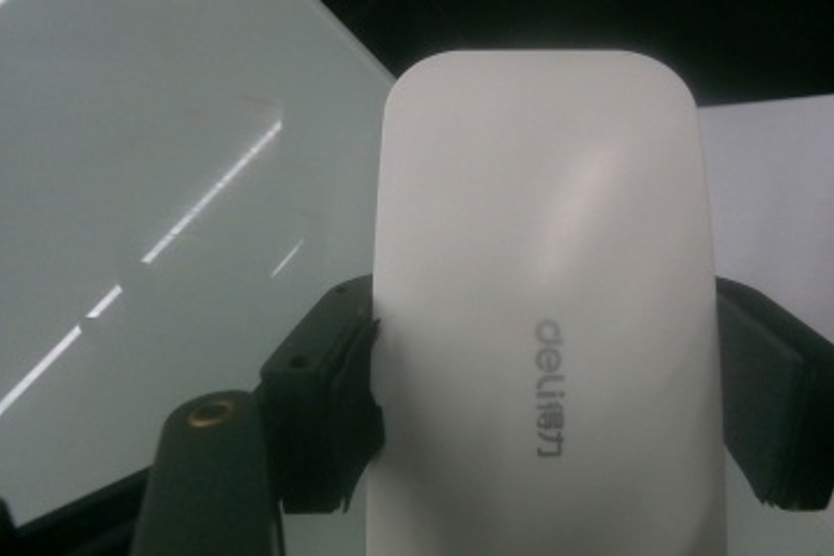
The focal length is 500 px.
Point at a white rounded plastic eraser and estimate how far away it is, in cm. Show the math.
Pixel: (543, 304)
Edge pixels: (376, 303), (714, 303)
Size in pixels = 714 − 376 = 338 px
Physical size ≈ 6.0 cm
Distance = focal length × physical size / size in pixels = 500 × 6.0 / 338 = 8.9 cm
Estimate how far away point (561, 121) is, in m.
0.092
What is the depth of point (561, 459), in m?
0.084
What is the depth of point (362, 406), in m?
0.081
